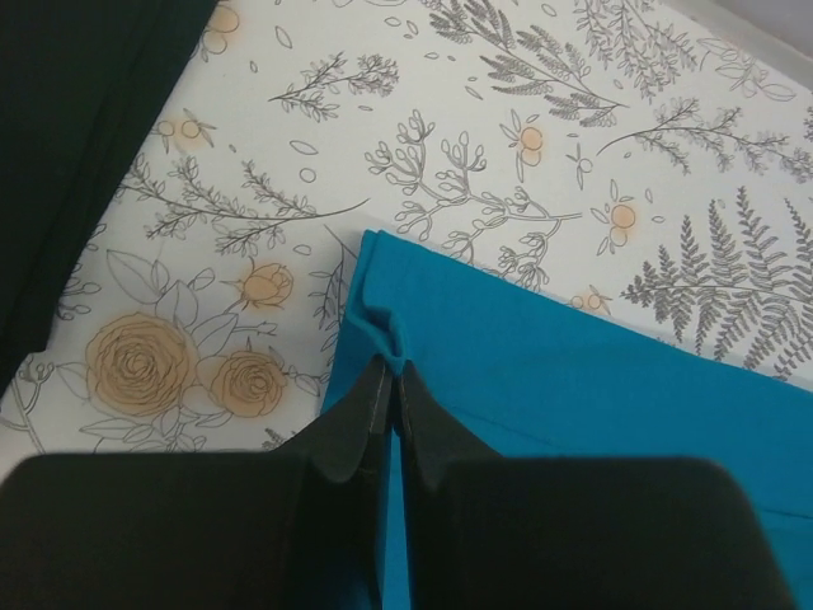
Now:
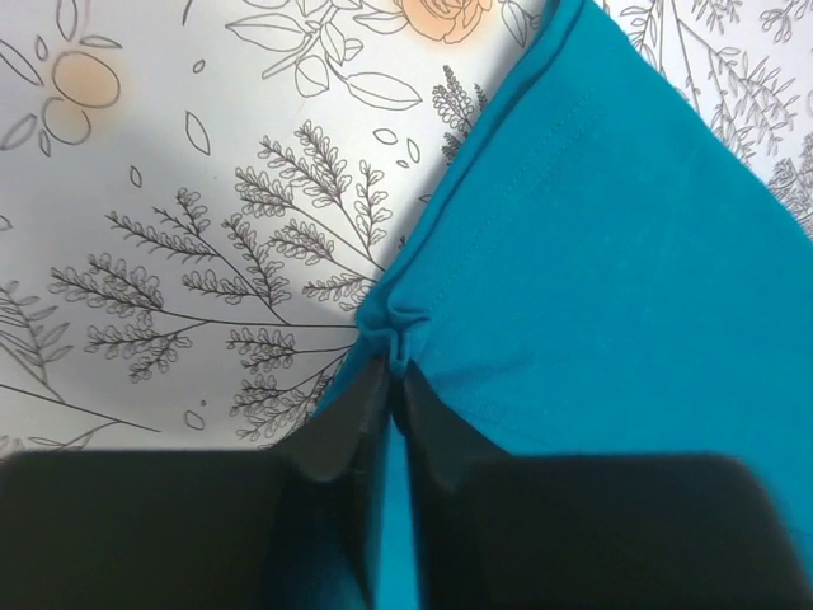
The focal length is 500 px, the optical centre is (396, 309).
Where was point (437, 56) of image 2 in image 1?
[258, 425]
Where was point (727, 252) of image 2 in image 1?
hidden
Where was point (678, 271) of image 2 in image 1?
hidden
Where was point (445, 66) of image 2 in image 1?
[266, 429]
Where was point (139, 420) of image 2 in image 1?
out of view
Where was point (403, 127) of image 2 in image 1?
hidden
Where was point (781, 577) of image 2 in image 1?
on the gripper
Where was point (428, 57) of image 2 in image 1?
[252, 428]
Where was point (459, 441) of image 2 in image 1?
on the gripper
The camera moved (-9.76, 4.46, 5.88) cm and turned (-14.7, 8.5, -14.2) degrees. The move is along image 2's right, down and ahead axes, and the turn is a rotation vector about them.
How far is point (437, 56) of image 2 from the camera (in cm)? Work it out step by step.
In image 1: (258, 425)
Lens distortion: small
Corrected for the turn = (258, 425) rotated by (14.7, -8.5, 14.2) degrees = (168, 251)
Parallax in x = 168 - 437 = -269 px
Pixels from centre = 168 - 396 = -228 px
Depth = (focal length * move right - pixels from centre * move ahead) / parallax = (500 * (-9.76) - (-228) * 5.88) / (-269) = (-4880 - (-1340.64)) / (-269) = -3539.36 / (-269) = 13.2 cm
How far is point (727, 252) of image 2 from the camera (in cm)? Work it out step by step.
In image 1: hidden, so can't triangulate
Depth by eye: about 18.1 cm
